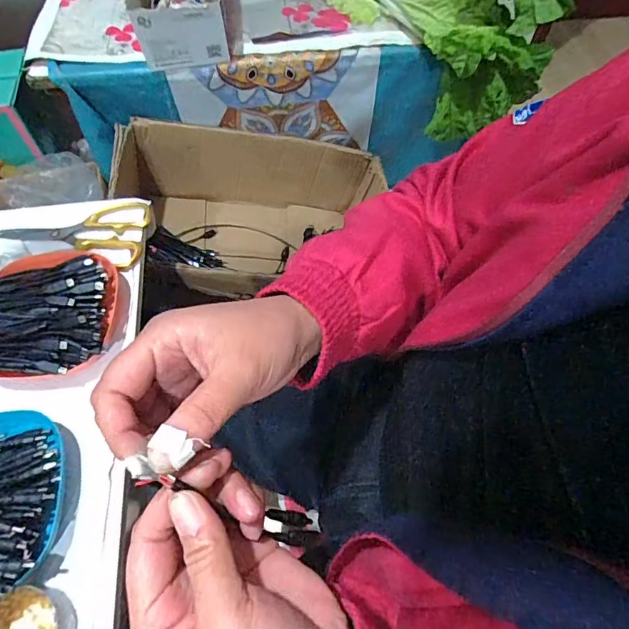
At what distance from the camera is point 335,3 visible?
0.704m

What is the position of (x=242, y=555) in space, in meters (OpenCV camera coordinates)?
(-0.037, 0.121, 0.250)

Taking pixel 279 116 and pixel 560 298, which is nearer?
pixel 560 298

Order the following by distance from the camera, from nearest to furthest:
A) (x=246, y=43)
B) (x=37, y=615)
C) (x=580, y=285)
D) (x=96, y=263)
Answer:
1. (x=580, y=285)
2. (x=37, y=615)
3. (x=96, y=263)
4. (x=246, y=43)

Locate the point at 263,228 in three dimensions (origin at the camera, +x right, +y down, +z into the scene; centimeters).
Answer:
(-9.9, -16.7, 89.6)

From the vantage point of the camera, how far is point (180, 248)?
76.4cm

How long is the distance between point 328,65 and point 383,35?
9.8 cm

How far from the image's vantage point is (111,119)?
0.722m

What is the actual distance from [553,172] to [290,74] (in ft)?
1.781

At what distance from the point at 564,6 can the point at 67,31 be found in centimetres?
70.2

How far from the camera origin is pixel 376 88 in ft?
2.386

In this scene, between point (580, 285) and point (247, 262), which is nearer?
point (580, 285)

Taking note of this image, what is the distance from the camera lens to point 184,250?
767mm

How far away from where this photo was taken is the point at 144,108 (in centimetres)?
70.6

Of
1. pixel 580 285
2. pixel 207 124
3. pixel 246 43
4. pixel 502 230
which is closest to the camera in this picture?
pixel 580 285

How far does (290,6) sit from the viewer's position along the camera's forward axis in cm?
69.6

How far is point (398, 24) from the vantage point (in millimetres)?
680

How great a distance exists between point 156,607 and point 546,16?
2.449 feet

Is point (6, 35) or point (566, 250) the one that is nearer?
point (566, 250)

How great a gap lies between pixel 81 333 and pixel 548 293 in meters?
0.376

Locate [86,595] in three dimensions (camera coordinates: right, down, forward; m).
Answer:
(-0.174, 0.212, 0.373)

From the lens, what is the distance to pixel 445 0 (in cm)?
61.3

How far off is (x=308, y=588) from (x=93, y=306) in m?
0.331
